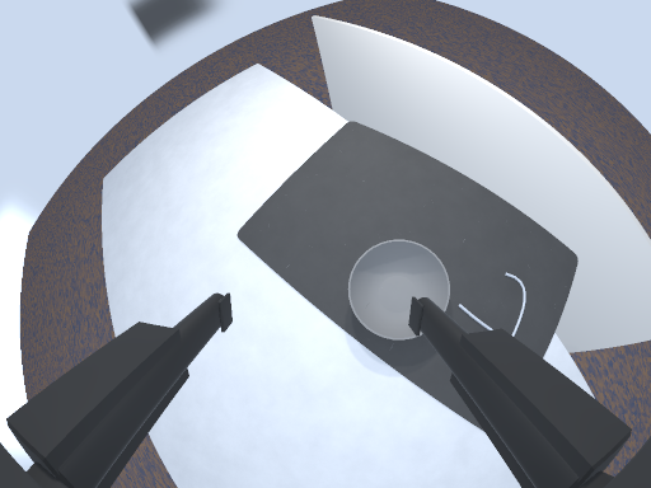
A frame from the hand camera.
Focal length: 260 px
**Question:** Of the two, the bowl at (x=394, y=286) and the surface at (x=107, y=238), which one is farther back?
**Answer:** The surface at (x=107, y=238).

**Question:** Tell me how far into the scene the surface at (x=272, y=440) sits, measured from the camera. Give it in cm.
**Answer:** 36.2 centimeters.

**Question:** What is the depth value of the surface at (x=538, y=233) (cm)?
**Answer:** 41.5 centimeters.

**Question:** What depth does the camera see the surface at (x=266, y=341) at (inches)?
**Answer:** 17.3 inches.

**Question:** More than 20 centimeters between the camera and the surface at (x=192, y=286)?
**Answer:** Yes.

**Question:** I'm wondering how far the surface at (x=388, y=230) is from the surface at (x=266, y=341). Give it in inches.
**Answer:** 12.1 inches.

